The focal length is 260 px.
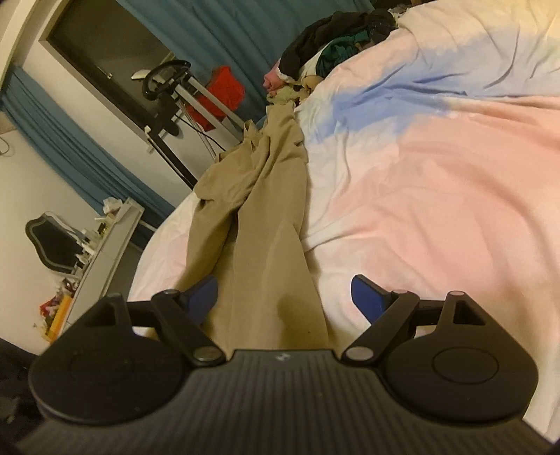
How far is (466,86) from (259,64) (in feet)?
4.390

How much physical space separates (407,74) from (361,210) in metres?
0.253

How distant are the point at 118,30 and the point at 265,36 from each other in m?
1.142

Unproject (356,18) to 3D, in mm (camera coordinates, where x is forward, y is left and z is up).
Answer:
(815, -299, 833)

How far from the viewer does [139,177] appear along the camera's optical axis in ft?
6.112

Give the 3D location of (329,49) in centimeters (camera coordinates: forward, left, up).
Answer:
(86.8, -17.8, 67.2)

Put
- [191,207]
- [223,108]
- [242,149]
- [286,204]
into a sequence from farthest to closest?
[223,108] → [191,207] → [242,149] → [286,204]

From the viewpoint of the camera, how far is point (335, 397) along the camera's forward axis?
0.145 feet

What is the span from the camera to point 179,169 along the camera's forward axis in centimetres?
117.4

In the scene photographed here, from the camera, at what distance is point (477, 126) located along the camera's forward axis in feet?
0.641

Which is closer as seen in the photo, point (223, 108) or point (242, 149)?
point (242, 149)

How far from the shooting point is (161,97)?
902 millimetres

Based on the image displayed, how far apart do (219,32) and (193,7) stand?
242mm

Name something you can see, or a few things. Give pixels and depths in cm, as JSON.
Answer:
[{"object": "cluttered desk", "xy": [105, 252], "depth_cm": 125.0}, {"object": "trousers", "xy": [266, 224], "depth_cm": 31.5}, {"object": "exercise machine", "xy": [175, 91], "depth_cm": 93.7}, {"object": "red bag", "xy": [224, 95], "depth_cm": 108.7}]

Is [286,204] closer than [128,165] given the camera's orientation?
Yes

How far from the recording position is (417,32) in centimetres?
34.8

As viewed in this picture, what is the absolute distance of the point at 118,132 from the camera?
1.610 meters

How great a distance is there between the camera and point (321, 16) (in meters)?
1.111
